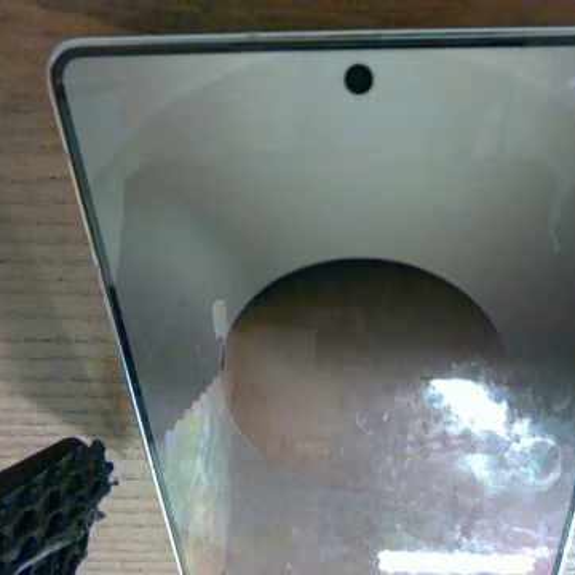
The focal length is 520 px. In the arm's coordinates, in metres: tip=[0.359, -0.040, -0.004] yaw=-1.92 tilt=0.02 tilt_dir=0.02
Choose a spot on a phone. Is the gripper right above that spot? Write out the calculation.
Phone: pixel (369, 197)
Going straight down, the gripper lands at: (342, 458)
Error right in the image ~ 0.003 m
Error up in the image ~ 0.050 m
Image right, in the arm's axes = (cos(yaw), sin(yaw)) = (cos(-1.92), sin(-1.92)) = (-0.342, -0.940)
Image up, in the arm's axes = (-sin(yaw), cos(yaw)) = (0.940, -0.342)
Move = error right * image right + error up * image up = 0.003 * (-0.342, -0.940) + 0.050 * (0.940, -0.342) = (0.046, -0.020) m
Goal = tip + move = (0.359, -0.040) + (0.046, -0.020) = (0.405, -0.060) m
Distance to move = sqrt(0.046**2 + (-0.020)**2) = 0.050 m
Lined up (within 0.02 m)? 0.050 >= 0.02, so no
